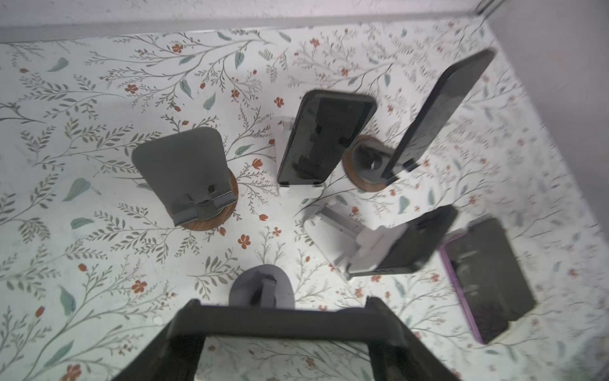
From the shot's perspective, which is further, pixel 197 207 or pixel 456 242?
pixel 456 242

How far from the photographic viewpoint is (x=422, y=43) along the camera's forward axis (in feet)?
1.521

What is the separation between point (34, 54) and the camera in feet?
0.929

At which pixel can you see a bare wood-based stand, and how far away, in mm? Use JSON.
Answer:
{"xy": [184, 171], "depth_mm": 187}

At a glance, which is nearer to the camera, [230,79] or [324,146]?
[324,146]

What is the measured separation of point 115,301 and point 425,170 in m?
0.487

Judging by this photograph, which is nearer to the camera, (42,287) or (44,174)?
(42,287)

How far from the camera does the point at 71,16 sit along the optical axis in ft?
1.024

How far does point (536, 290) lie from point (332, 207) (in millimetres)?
405

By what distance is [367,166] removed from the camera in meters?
0.340

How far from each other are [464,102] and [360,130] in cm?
39.5

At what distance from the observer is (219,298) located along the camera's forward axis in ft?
0.855

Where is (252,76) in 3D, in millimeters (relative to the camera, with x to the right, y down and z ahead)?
(-57, -171, 348)

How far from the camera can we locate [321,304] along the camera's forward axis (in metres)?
0.286

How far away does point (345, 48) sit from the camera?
16.16 inches

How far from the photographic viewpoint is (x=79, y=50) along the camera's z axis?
297 millimetres

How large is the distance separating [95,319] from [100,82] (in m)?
0.283

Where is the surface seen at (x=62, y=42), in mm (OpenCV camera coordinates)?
(-312, -191, 295)
